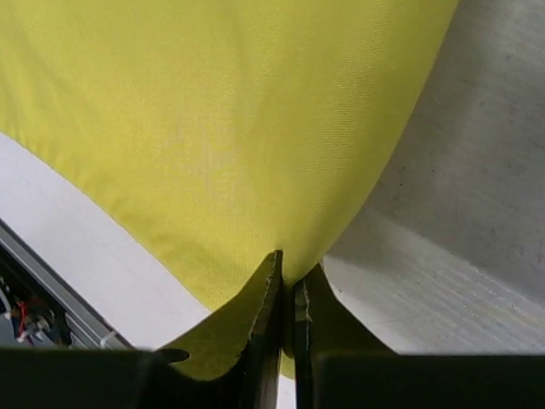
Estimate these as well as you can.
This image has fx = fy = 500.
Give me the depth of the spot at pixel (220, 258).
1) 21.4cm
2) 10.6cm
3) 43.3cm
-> 1) 21.4cm
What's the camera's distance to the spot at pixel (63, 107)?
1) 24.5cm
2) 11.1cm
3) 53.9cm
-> 1) 24.5cm
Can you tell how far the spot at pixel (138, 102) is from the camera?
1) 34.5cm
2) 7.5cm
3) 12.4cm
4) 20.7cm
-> 4) 20.7cm
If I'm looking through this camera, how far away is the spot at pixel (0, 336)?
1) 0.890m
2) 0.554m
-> 2) 0.554m
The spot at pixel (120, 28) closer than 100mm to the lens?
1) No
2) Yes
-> 1) No
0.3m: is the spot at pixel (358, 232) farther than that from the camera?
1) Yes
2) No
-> 2) No
